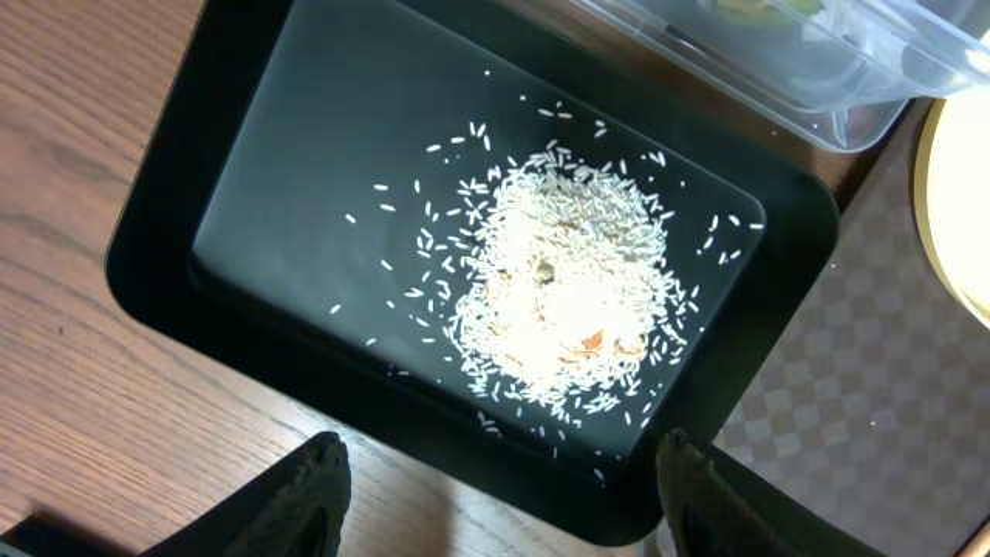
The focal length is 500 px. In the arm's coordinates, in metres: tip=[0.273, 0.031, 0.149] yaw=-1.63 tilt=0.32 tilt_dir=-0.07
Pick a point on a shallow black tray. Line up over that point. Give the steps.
Shallow black tray: at (311, 186)
Spot straight below the gripper: (496, 304)
Gap right in the picture ~ -0.091 m
Gap up in the picture ~ 0.057 m
Picture right, in the arm's axes = (cos(yaw), sin(yaw)) = (cos(-1.63), sin(-1.63)) = (-0.059, -0.998)
Picture up, in the arm's axes = (-sin(yaw), cos(yaw)) = (0.998, -0.059)
Move = gap right * picture right + gap up * picture up = -0.091 * (-0.059, -0.998) + 0.057 * (0.998, -0.059) = (0.062, 0.087) m
Goal = tip + move = (0.273, 0.031) + (0.062, 0.087) = (0.335, 0.118) m
Distance to move = sqrt(0.062**2 + 0.087**2) = 0.107 m
Lined up to begin with (within 0.02 m)? 0.107 >= 0.02, so no
